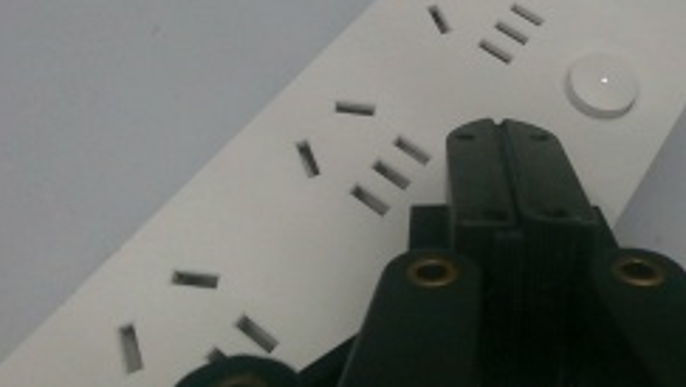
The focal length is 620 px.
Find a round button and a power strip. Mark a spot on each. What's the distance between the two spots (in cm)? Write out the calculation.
Round button: at (602, 80), depth ≈ 12.5 cm
Power strip: at (546, 26), depth ≈ 13.2 cm
Gap in the image plane ≈ 1.6 cm
Depth gap = 13.2 − 12.5 = 0.7 cm
Total distance = √(gap in the image plane² + depth gap²) = √(1.6² + 0.7²) = 1.7 cm
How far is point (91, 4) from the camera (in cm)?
16.6
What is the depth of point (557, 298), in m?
0.075
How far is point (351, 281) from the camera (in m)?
0.104
